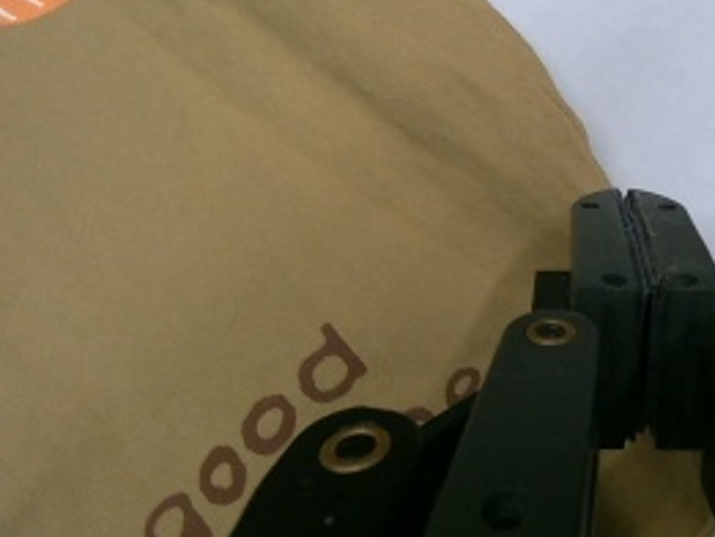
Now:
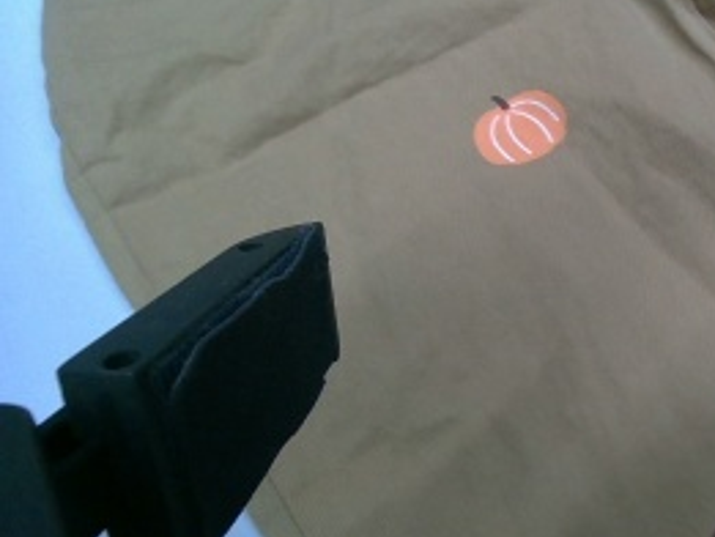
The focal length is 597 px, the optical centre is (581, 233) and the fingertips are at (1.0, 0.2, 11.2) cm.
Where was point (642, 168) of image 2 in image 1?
out of view
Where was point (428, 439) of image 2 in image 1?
out of view
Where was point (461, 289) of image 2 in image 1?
out of view
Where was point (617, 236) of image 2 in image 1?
[156, 91]
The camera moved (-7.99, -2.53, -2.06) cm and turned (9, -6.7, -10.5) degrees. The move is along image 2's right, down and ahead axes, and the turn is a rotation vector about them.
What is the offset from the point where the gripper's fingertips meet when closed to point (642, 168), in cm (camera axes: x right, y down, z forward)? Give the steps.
In image 1: out of view, so can't triangulate
Estimated depth ≈ 17.2 cm
Right of the camera = (x − centre x) × depth / focal length = (642 − 581) × 17.2 / 597 = 1.8 cm
Down from the camera = (y − centre y) × depth / focal length = (168 − 233) × 17.2 / 597 = -1.9 cm
From the fingertips = (right, down, depth) − fingertips = (1.8, -1.9, 17.2) − (1.0, 0.2, 11.2) = (0.8, -2.1, 6.0) cm
Between the fingers? no
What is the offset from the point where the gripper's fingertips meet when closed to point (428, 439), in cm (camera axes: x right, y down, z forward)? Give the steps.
In image 1: out of view, so can't triangulate
Estimated depth ≈ 12.9 cm
Right of the camera = (x − centre x) × depth / focal length = (428 − 581) × 12.9 / 597 = -3.3 cm
Down from the camera = (y − centre y) × depth / focal length = (439 − 233) × 12.9 / 597 = 4.5 cm
From the fingertips = (right, down, depth) − fingertips = (-3.3, 4.5, 12.9) − (1.0, 0.2, 11.2) = (-4.3, 4.3, 1.7) cm
Between the fingers? no
